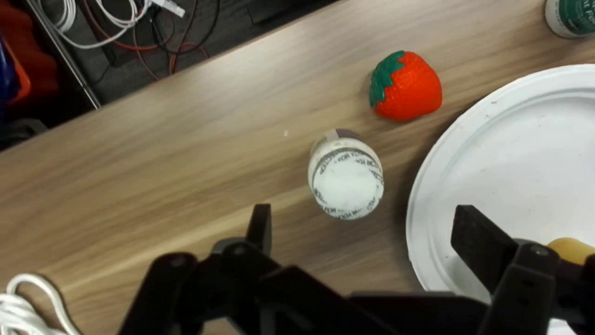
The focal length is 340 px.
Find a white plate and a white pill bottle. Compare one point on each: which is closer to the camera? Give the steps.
White plate: pixel (525, 153), depth ≈ 26.1 cm
White pill bottle: pixel (348, 183), depth ≈ 18.6 cm
Compare the depths: 18.6 < 26.1
Closer: white pill bottle
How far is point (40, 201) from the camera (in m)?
0.293
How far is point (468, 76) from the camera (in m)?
0.252
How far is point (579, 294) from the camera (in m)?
0.111
